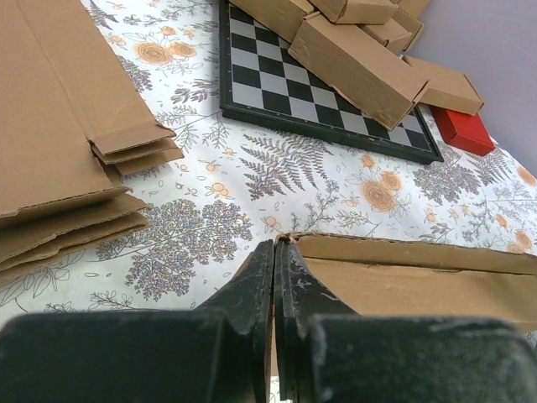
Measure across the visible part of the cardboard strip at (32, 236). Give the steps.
Actual size ≈ 2.1 cm
Endpoints: (28, 222), (39, 258)
Apparent size = √((39 - 28)² + (258 - 222)²) = 38 px
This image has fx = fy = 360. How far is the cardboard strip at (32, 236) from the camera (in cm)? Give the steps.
Distance from the camera = focal length × actual size / apparent size = 360 × 2.1 / 38 = 19.9 cm
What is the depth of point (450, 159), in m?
0.552
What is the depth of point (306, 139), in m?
0.441
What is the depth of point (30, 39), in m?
0.333
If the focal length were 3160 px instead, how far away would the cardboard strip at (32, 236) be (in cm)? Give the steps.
Distance from the camera = focal length × actual size / apparent size = 3160 × 2.1 / 38 = 174.6 cm
